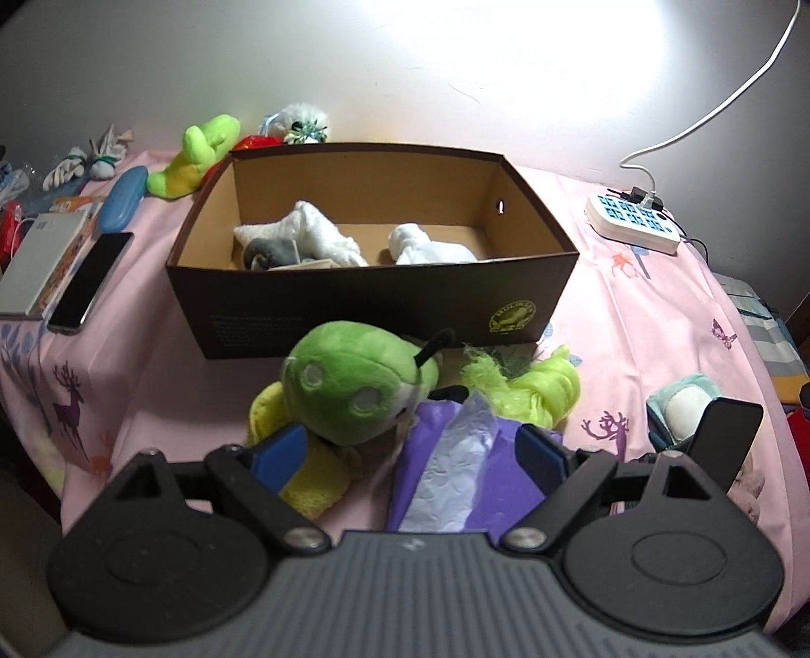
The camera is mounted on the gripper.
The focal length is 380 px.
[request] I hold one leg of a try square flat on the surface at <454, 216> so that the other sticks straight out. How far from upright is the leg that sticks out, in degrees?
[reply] 87
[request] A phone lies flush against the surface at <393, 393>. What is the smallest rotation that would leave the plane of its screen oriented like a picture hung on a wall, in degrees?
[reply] 21
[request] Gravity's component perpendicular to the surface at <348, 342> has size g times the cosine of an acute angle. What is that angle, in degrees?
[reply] 10
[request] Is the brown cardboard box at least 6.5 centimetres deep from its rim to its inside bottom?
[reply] Yep.
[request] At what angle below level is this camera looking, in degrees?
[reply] 49
